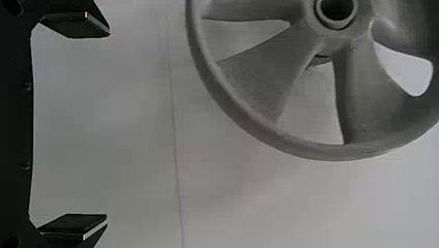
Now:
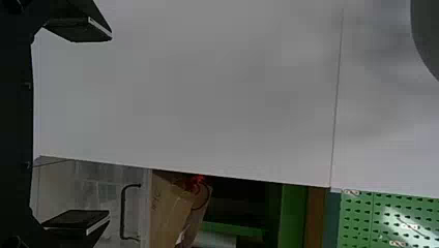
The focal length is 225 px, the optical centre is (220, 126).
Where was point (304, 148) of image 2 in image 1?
[146, 232]
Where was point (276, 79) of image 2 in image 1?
[102, 145]
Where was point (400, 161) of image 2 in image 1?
[266, 230]
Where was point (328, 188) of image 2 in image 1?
out of view
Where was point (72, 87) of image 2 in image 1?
out of view
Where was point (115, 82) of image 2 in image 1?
out of view
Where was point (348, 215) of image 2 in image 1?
out of view
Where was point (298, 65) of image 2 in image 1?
[125, 124]
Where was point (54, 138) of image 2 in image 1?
out of view
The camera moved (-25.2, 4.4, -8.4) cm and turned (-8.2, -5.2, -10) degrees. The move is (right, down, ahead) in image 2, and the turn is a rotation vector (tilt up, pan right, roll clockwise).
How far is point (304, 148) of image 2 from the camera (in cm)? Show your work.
In image 1: (146, 232)
Lens distortion: small
Corrected for the turn = (146, 232) rotated by (8.2, 5.2, 10) degrees = (158, 181)
Shift in x = 158 - 304 = -146 px
Pixels from centre = 158 - 220 = -62 px
Depth = (focal length * move right - pixels from centre * move ahead) / shift = (225 * (-25.2) - (-62) * (-8.4)) / (-146) = (-5670 - 520.8) / (-146) = -6190.8 / (-146) = 42.4 cm
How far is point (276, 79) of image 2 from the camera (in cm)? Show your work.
In image 1: (102, 145)
Lens distortion: small
Corrected for the turn = (102, 145) rotated by (8.2, 5.2, 10) degrees = (128, 94)
Shift in x = 128 - 276 = -148 px
Pixels from centre = 128 - 220 = -92 px
Depth = (focal length * move right - pixels from centre * move ahead) / shift = (225 * (-25.2) - (-92) * (-8.4)) / (-148) = (-5670 - 772.8) / (-148) = -6442.8 / (-148) = 43.5 cm
